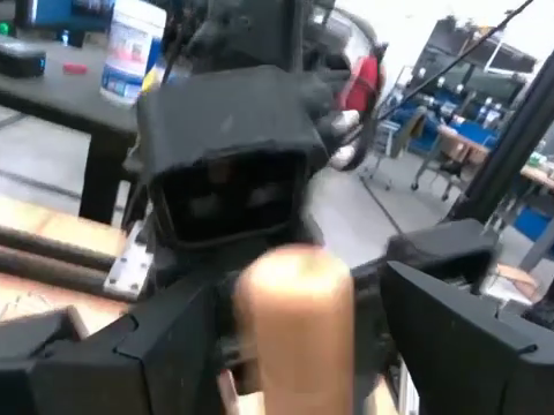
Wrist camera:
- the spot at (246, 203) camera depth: 11.7 cm
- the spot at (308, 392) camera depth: 9.0 cm
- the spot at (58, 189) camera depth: 230.3 cm
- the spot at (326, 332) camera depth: 8.8 cm
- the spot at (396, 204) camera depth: 463.8 cm
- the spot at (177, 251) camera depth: 12.1 cm
